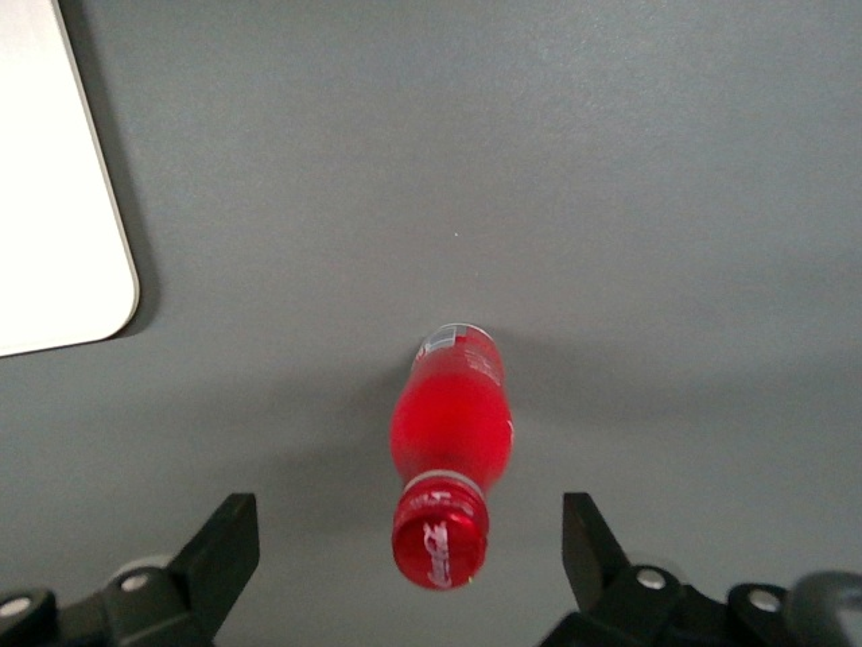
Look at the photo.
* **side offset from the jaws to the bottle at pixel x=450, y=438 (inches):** right by 0.6
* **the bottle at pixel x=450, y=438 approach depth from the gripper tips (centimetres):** 2.4
